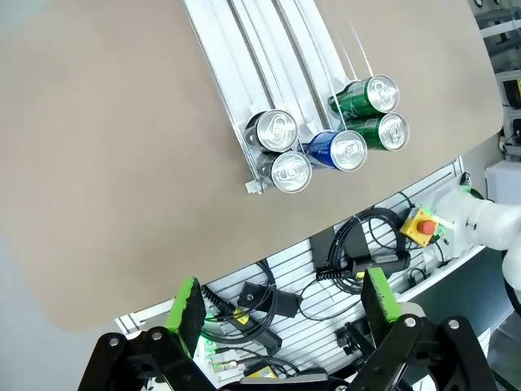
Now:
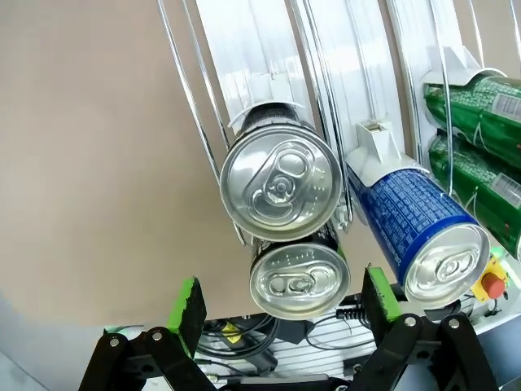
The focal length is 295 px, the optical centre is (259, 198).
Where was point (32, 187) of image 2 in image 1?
[112, 204]
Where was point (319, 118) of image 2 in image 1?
hidden
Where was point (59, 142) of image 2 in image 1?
[135, 165]
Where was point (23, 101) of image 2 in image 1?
[102, 145]
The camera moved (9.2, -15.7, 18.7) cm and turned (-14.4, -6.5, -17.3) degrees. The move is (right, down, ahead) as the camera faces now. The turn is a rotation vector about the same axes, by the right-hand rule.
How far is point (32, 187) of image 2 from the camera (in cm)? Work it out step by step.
Same point in image 1: (112, 204)
Lens distortion: too large to triangulate
Estimated depth: about 26.8 cm
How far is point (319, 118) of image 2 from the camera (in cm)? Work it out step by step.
Same point in image 1: hidden, so can't triangulate
Estimated depth: about 22.5 cm
